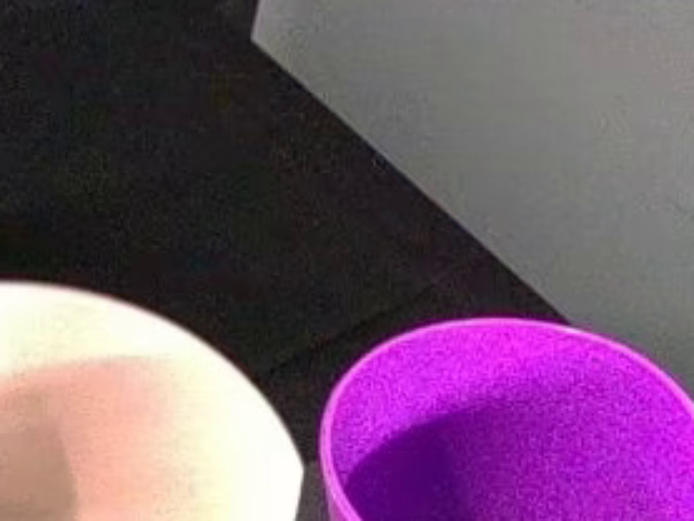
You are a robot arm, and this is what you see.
Along the camera's viewing axis, the spot at pixel (x=174, y=116) is fifty-one centimetres out.
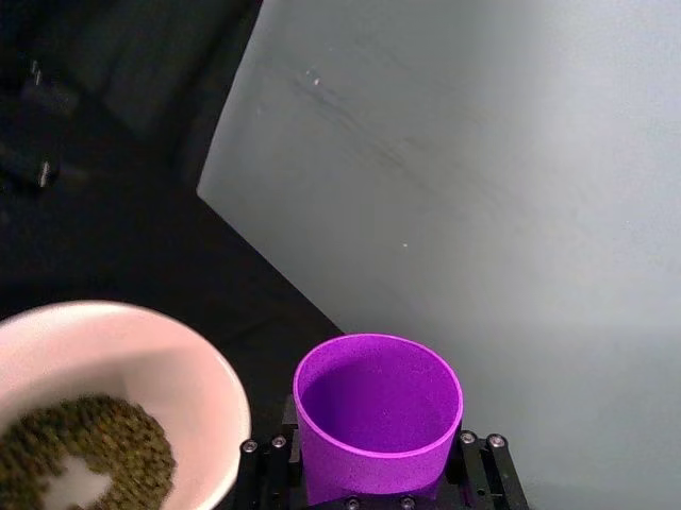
Along the camera's viewing axis, the spot at pixel (x=45, y=452) is twenty-two centimetres out.
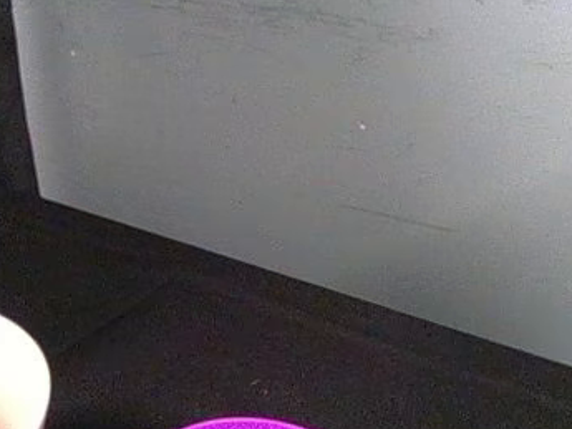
Along the camera's viewing axis, the spot at pixel (x=169, y=130) is eighty-two centimetres out.
